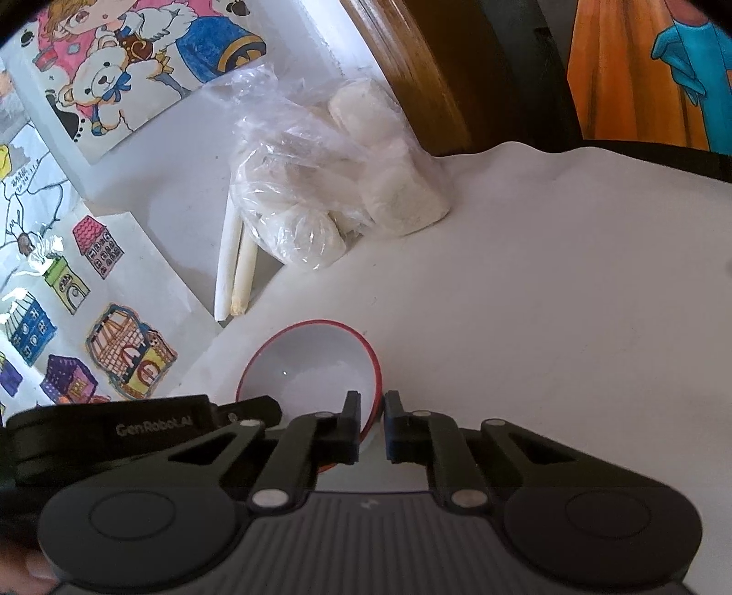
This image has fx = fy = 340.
- the spot at (281, 119) depth estimate (cm): 25
- the spot at (451, 142) depth estimate (cm): 39
- the spot at (651, 227) depth estimate (cm): 17
- the spot at (422, 134) depth estimate (cm): 41
- the spot at (534, 141) depth estimate (cm): 50
- the spot at (289, 211) depth estimate (cm): 30
- estimated depth of the spot at (485, 578) (cm): 4
- true distance the spot at (281, 119) to the spot at (651, 227) (cm): 31
